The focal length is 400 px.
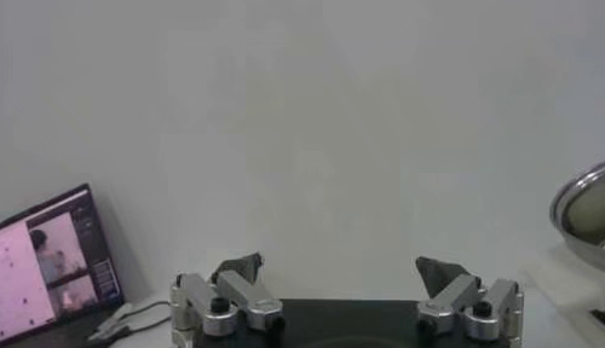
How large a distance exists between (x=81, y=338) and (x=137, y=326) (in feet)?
0.340

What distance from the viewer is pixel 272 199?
0.730 m

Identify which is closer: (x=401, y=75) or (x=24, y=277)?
(x=401, y=75)

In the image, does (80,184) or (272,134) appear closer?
(272,134)

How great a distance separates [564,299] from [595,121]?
16.82 inches

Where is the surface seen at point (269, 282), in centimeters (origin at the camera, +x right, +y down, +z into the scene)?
(-6.1, 20.2, 75.5)

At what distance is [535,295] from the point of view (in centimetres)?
61.5

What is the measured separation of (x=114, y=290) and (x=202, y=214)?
22.9cm

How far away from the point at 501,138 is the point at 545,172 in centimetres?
8.7

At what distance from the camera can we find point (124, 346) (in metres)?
0.590

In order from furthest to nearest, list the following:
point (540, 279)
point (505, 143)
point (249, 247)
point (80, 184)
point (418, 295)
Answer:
point (80, 184), point (249, 247), point (418, 295), point (505, 143), point (540, 279)

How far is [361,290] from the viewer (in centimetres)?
71.5

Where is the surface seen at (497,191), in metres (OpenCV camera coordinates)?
(0.320, 0.029, 0.633)

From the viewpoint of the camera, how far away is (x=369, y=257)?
703 mm

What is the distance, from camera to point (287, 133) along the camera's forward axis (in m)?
0.704

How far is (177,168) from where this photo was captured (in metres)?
0.766

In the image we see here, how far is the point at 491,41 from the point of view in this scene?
599 millimetres

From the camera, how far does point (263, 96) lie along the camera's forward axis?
0.705 meters

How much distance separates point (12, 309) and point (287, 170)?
0.668 m

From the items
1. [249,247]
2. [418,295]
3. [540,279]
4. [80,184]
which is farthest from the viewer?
[80,184]

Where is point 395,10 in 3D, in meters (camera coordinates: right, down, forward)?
(0.150, -0.265, 0.628)

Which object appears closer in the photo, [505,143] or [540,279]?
[540,279]

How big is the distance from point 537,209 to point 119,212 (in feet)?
2.521
